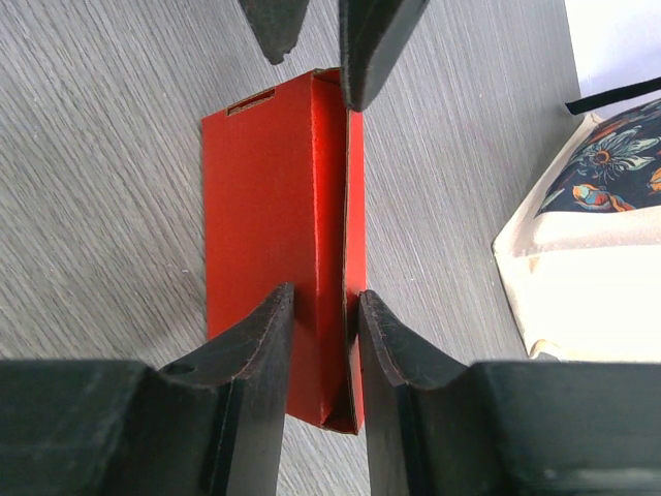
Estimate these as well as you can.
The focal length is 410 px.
[request] I'm trying to tell which is farther from the camera, point x=606, y=349 or point x=277, y=353.
[reply] point x=606, y=349
[request] Is the separation between point x=31, y=247 and the camera under 0.3 m? (yes/no)
[reply] Yes.
[request] Camera distance of point x=408, y=367? Measure in metres. Just the number.
[reply] 0.076
[request] For my depth test, please say which of point x=513, y=332 and point x=230, y=66 is the farther object.
[reply] point x=513, y=332
